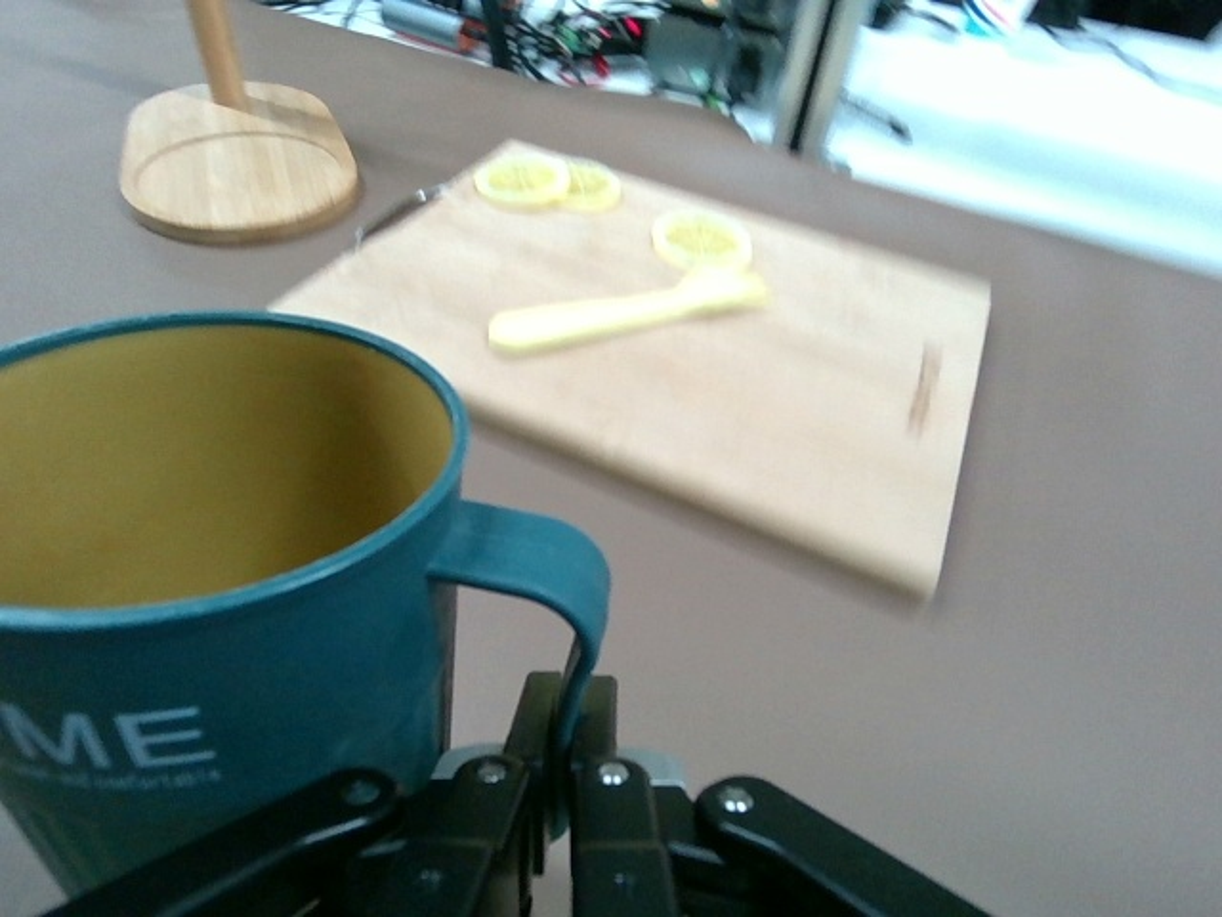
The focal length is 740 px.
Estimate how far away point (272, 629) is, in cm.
8.9
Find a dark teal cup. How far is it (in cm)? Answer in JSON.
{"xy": [239, 533], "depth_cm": 15.0}
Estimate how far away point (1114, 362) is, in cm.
42.4
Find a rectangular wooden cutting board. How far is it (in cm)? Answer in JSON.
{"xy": [808, 415], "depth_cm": 34.4}
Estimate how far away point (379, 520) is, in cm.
14.8
